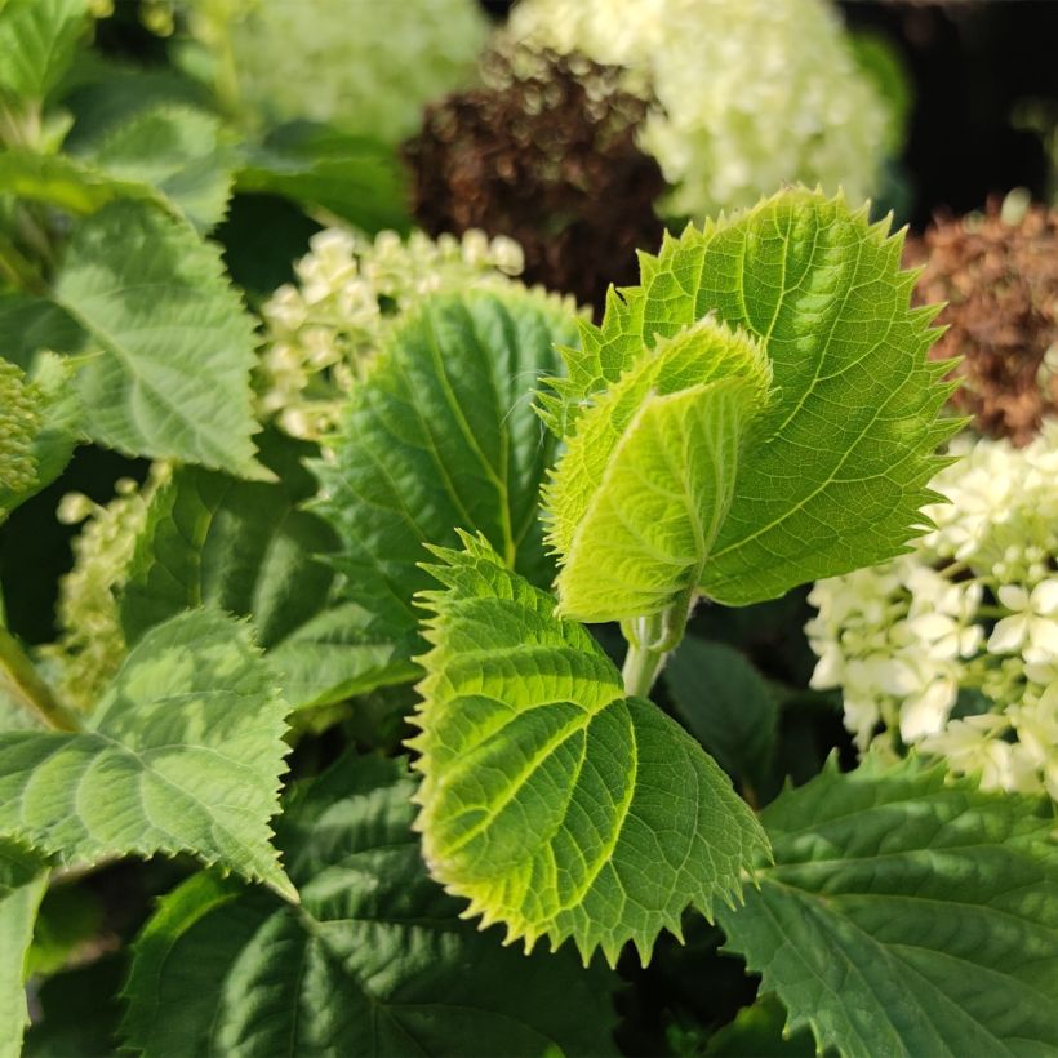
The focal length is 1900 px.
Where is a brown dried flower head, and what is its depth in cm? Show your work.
Position in the image: (542, 169)
Opposite edges: (444, 99), (656, 247)
Size in pixels = √((656 − 444)² + (247 − 99)²) = 259 px
Actual size ≈ 6.7 cm
Distance from the camera = focal length × actual size ÷ size in pixels = 1900 × 6.7 ÷ 259 = 49.2 cm
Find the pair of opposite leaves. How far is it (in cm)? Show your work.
Position in the image: (656, 520)
Opposite edges: (490, 918), (847, 210)
Size in pixels = √((847 − 490)² + (918 − 210)²) = 793 px
Actual size ≈ 13.0 cm
Distance from the camera = focal length × actual size ÷ size in pixels = 1900 × 13.0 ÷ 793 = 31.1 cm
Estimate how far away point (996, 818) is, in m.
0.358
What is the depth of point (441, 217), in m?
0.513
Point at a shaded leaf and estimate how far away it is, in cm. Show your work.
Position in the image: (444, 447)
Opposite edges: (372, 614), (514, 292)
Size in pixels = √((514 − 372)² + (614 − 292)²) = 352 px
Actual size ≈ 7.0 cm
Distance from the camera = focal length × actual size ÷ size in pixels = 1900 × 7.0 ÷ 352 = 37.8 cm
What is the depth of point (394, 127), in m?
0.591
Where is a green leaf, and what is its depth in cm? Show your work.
Position in the image: (560, 777)
Opposite edges: (432, 568), (676, 932)
Size in pixels = √((676 − 432)² + (932 − 568)²) = 438 px
Actual size ≈ 7.1 cm
Distance from the camera = focal length × actual size ÷ size in pixels = 1900 × 7.1 ÷ 438 = 30.8 cm
